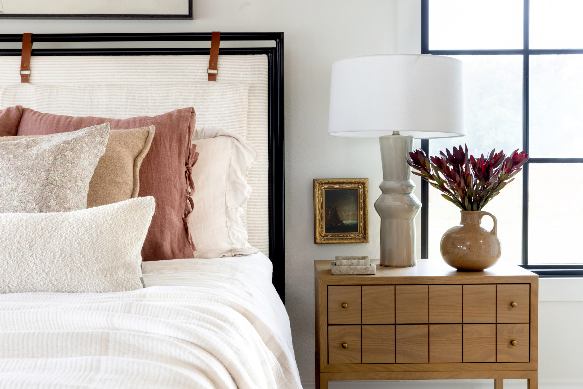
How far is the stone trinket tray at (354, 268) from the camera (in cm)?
146.6
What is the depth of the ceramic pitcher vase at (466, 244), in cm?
147.9
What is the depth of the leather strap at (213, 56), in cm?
176.3
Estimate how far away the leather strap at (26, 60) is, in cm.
175.0
